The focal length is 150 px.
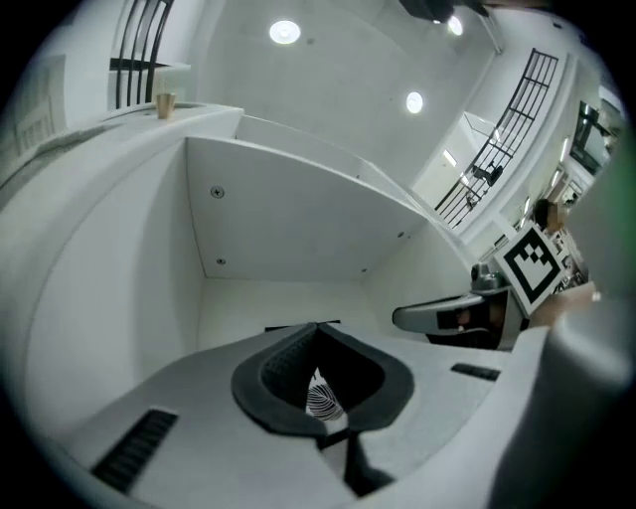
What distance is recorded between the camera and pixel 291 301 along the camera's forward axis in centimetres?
29.7

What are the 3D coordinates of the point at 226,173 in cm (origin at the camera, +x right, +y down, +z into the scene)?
(-9.7, -8.4, 13.1)

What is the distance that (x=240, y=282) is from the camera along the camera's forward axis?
0.27 m

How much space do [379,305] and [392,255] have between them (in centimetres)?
12.8

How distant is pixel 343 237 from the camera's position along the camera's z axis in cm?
24.9

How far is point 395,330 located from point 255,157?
405 mm

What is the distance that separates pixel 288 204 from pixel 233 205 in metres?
0.07

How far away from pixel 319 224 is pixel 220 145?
155mm

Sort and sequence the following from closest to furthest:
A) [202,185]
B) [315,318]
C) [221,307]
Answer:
[202,185]
[221,307]
[315,318]

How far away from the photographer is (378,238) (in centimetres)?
27.2

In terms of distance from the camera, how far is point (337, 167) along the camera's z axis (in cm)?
40.6

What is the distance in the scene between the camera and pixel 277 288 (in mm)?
302

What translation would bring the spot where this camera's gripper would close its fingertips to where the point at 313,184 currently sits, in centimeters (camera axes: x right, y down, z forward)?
(-1.5, -13.5, 5.6)

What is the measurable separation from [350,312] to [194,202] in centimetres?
35.9

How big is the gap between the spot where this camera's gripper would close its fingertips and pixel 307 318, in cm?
19.4

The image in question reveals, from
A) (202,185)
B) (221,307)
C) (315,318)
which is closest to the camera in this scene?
(202,185)

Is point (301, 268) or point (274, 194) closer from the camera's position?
point (274, 194)

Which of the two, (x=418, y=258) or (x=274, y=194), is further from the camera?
(x=418, y=258)

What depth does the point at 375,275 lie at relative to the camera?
0.37 m

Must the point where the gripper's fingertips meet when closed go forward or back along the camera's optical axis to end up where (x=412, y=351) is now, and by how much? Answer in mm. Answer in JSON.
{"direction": "back", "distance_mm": 52}

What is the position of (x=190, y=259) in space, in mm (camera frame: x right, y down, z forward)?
(-184, 9, 175)

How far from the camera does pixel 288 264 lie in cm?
27.5

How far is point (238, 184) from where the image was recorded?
143 millimetres

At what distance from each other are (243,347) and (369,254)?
0.29 m

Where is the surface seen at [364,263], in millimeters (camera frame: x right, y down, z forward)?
(103, 23, 334)

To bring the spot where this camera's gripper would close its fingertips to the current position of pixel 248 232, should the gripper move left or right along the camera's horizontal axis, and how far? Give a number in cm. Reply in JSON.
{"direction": "left", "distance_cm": 10.7}

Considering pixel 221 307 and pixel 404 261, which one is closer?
pixel 221 307
